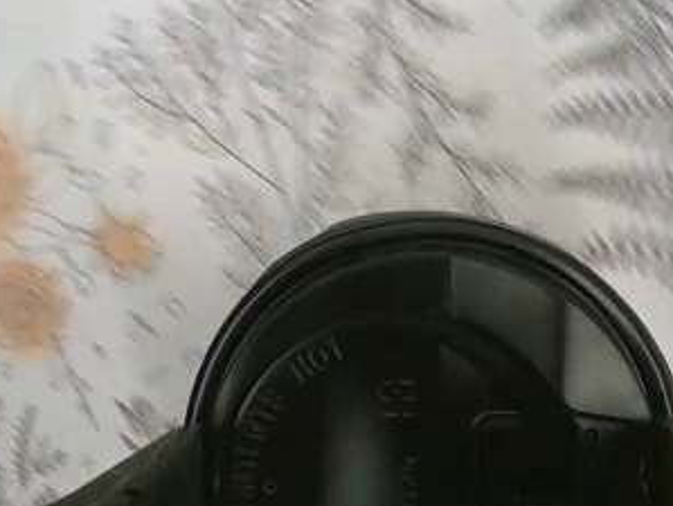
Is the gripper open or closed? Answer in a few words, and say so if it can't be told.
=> It can't be clearly told.
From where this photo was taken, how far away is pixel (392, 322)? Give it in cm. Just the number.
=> 14.5
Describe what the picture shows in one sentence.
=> A round black plastic lid with raised lettering is seen close up from above, over a pale surface printed with grey leaves and orange flowers.
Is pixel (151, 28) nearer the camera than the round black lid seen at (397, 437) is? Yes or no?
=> No.
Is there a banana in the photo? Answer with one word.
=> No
